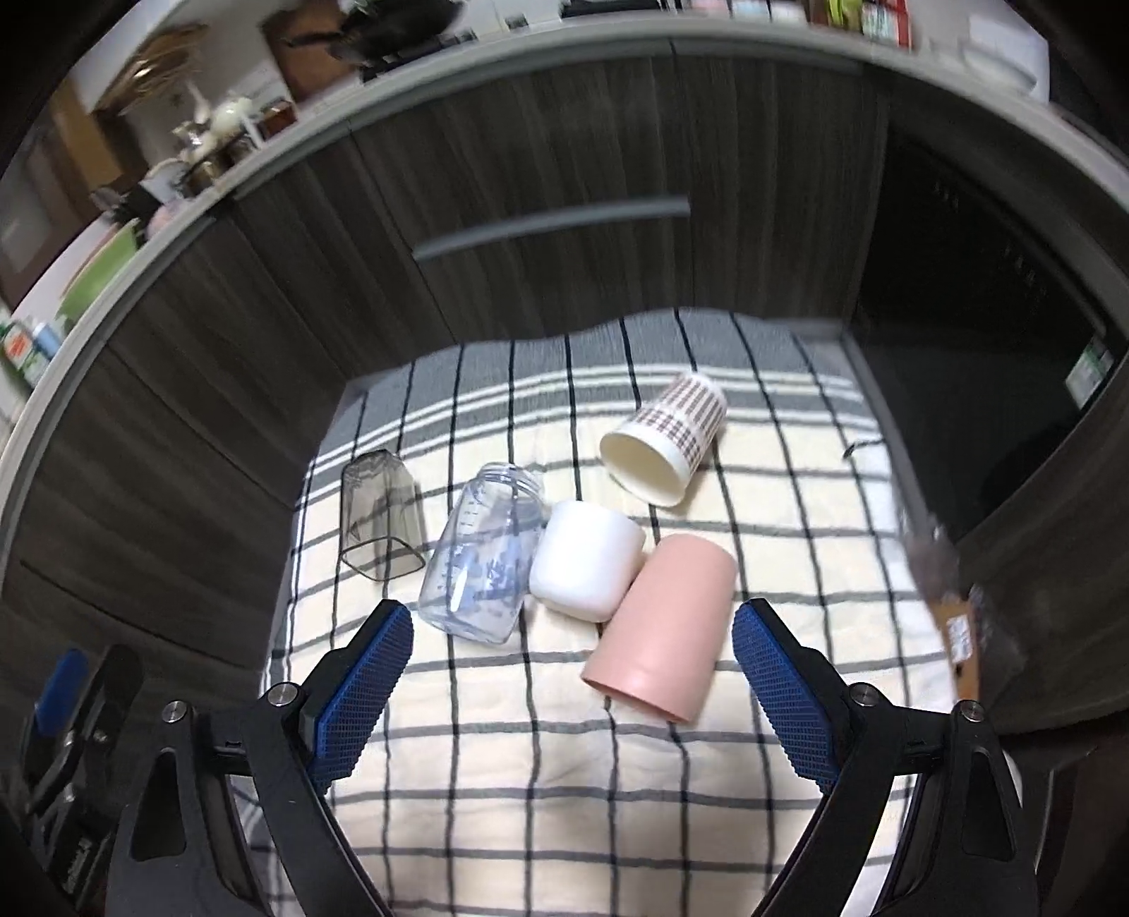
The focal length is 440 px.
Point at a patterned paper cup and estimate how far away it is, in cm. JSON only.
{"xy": [666, 441], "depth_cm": 29.2}
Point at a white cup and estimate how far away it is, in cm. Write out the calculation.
Location: (584, 559)
Edges: (566, 614), (608, 508)
Apparent size = sqrt((608 - 566)^2 + (614 - 508)^2) = 114 px
Physical size: about 7.3 cm
Depth = focal length * physical size / apparent size = 440 * 7.3 / 114 = 28.2 cm
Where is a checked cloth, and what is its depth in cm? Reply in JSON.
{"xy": [536, 761], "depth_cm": 25.7}
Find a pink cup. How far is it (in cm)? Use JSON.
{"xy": [662, 623], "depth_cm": 23.0}
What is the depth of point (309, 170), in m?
0.589
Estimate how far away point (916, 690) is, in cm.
21.5
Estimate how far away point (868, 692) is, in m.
0.068
